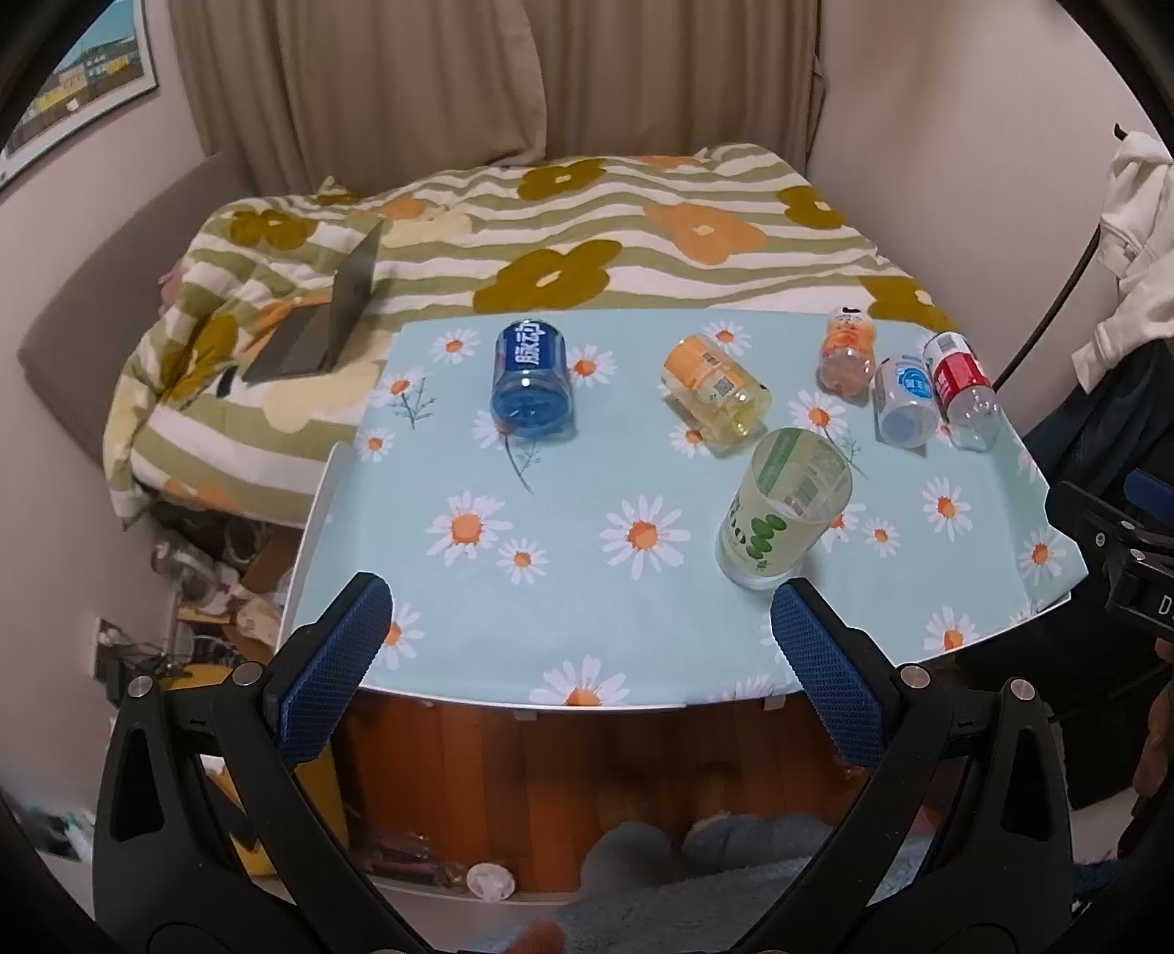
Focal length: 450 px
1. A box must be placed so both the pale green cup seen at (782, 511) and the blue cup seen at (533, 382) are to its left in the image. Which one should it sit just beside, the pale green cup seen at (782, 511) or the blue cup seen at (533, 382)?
The pale green cup.
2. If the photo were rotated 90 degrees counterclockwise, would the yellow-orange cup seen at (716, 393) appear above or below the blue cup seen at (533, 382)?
Above.
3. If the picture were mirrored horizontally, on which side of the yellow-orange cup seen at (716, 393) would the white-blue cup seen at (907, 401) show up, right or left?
Left.
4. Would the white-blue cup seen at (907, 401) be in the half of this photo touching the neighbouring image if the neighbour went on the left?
No.
